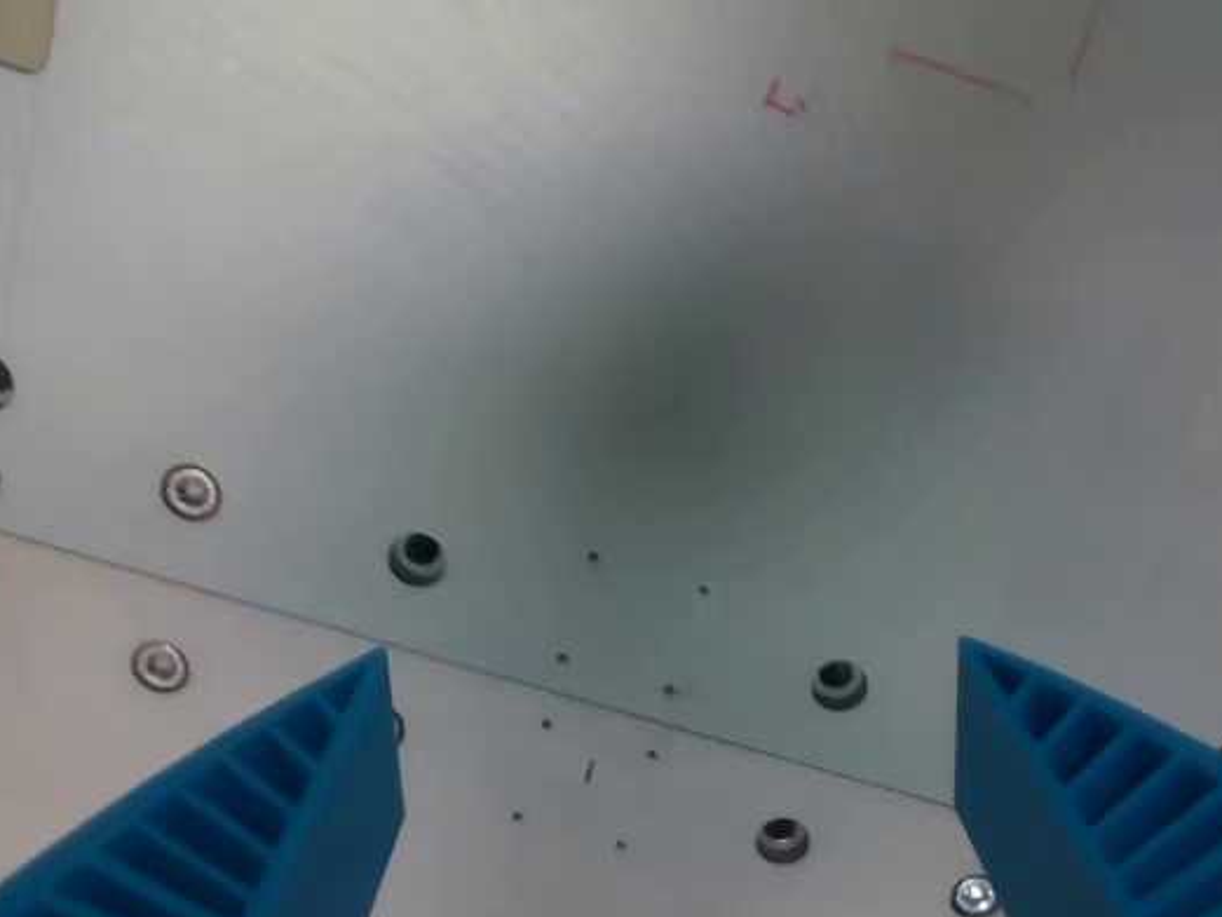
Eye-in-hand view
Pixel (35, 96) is 0.0 cm above the work surface.
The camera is 42.0 cm above the work surface.
